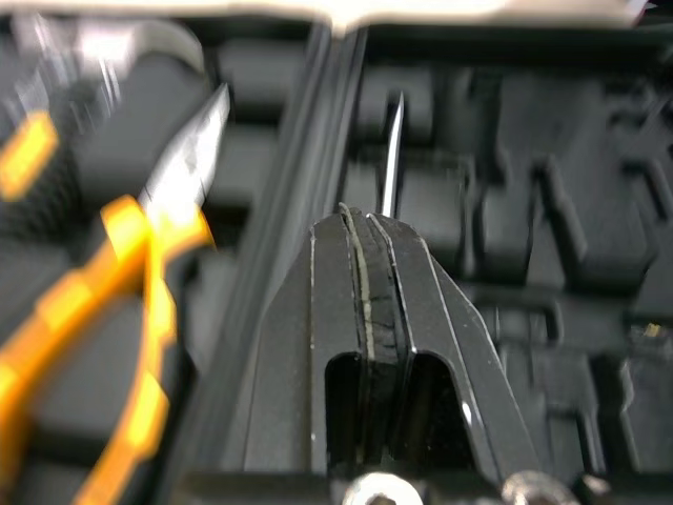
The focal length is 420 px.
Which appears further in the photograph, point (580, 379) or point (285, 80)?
point (285, 80)

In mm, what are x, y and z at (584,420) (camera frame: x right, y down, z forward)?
(64, 43, 105)

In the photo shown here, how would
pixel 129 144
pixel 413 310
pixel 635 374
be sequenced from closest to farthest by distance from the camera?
1. pixel 413 310
2. pixel 635 374
3. pixel 129 144

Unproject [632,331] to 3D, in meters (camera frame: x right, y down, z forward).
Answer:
(0.086, 0.023, 0.118)

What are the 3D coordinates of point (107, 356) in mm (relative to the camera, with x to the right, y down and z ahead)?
(-58, 27, 105)

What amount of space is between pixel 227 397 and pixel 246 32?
156 mm

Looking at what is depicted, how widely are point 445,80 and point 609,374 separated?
12.9 centimetres

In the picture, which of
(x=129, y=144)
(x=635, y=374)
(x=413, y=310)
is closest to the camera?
(x=413, y=310)

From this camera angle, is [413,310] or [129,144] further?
[129,144]

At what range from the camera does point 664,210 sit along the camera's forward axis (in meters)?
0.14

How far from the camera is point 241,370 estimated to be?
99 millimetres

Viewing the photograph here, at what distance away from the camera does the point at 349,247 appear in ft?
0.23

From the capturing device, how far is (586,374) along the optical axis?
0.11m

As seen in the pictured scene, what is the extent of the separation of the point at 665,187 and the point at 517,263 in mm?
66

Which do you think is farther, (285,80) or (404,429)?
(285,80)

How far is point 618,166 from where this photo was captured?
0.469 ft

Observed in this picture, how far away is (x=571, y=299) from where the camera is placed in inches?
4.86

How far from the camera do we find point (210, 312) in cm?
11.1

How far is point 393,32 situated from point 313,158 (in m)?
0.08

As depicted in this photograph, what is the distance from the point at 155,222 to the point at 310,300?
81mm

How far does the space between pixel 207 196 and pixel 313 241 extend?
0.07 meters

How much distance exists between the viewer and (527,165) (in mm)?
143

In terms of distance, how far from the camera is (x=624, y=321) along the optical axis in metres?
0.12
